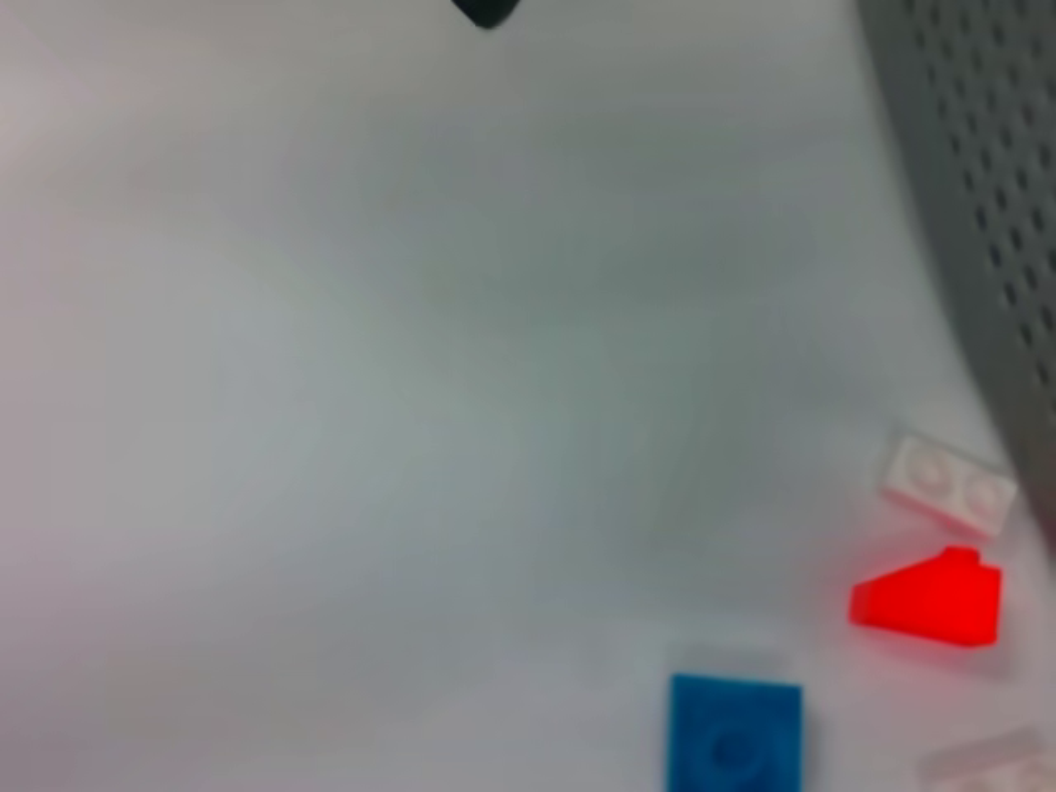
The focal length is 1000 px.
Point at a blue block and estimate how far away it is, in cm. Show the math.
Position in the image: (735, 733)
Endpoints: (669, 732), (802, 732)
Size in the image = 802 - 669 = 133 px
Physical size ~ 3.4 cm
Depth = focal length * physical size / size in the image = 1000 * 3.4 / 133 = 25.6 cm
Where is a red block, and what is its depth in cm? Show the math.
Position in the image: (929, 599)
Endpoints: (922, 636), (930, 558)
Size in the image = sqrt((930 - 922)**2 + (636 - 558)**2) = 78 px
Physical size ~ 2.0 cm
Depth = focal length * physical size / size in the image = 1000 * 2.0 / 78 = 25.6 cm
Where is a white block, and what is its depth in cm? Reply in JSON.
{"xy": [946, 479], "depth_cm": 27.8}
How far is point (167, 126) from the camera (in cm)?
30.4
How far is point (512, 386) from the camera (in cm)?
28.3
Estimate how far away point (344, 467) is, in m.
0.276
